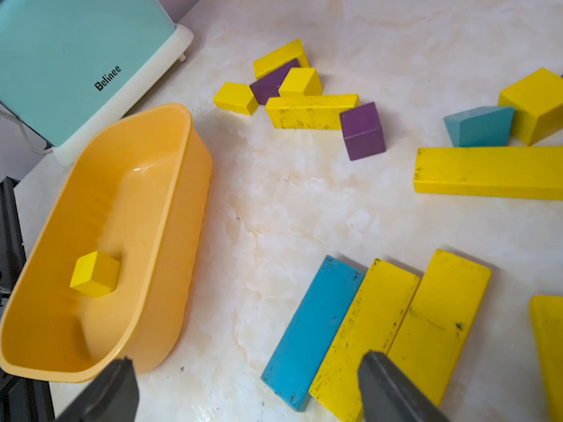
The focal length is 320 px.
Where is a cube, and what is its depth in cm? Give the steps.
Position in the image: (543, 97)
Endpoints: (527, 76), (558, 130)
Apparent size = sqrt((558 - 527)^2 + (130 - 76)^2) = 62 px
Real size ≈ 3.9 cm
Depth = focal length * real size / apparent size = 320 * 3.9 / 62 = 20.1 cm
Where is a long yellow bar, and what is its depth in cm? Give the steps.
Position in the image: (534, 172)
Endpoints: (502, 147), (502, 197)
Apparent size = 197 - 147 = 50 px
Real size ≈ 3.1 cm
Depth = focal length * real size / apparent size = 320 * 3.1 / 50 = 19.8 cm
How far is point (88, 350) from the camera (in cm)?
29.9
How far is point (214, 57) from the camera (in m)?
0.472
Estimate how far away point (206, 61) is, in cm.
47.9
